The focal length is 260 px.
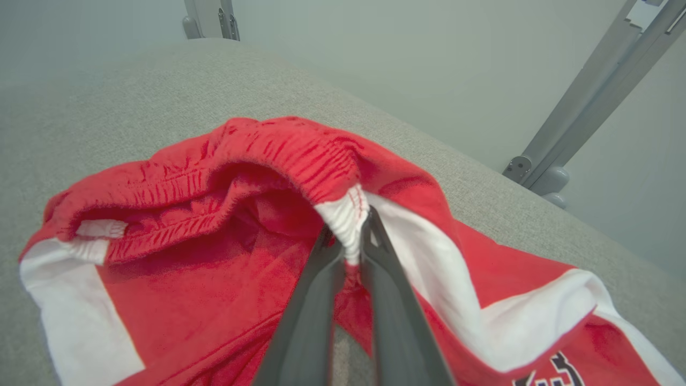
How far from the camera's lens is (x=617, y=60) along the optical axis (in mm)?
299

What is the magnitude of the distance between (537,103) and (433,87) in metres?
0.171

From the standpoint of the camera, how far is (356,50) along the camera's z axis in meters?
0.566

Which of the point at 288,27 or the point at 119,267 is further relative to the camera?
the point at 288,27

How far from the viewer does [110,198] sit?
0.410 feet

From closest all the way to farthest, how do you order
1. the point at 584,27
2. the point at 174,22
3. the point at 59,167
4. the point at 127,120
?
1. the point at 59,167
2. the point at 127,120
3. the point at 584,27
4. the point at 174,22

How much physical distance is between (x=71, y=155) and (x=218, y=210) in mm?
167

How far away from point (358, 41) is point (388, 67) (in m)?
0.089

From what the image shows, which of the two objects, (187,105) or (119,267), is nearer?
(119,267)

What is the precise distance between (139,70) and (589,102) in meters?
0.566

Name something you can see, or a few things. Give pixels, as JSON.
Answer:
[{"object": "waistband", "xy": [345, 222]}]

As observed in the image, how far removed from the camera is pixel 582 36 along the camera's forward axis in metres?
0.310

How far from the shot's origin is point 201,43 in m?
0.377

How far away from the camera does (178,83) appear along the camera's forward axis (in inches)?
11.05

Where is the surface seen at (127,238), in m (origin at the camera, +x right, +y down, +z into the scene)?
(-0.113, 0.024, 0.137)

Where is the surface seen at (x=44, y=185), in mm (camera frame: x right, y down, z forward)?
(-210, -5, 177)

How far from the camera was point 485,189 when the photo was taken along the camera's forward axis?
0.711ft

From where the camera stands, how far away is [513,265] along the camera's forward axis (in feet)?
0.518
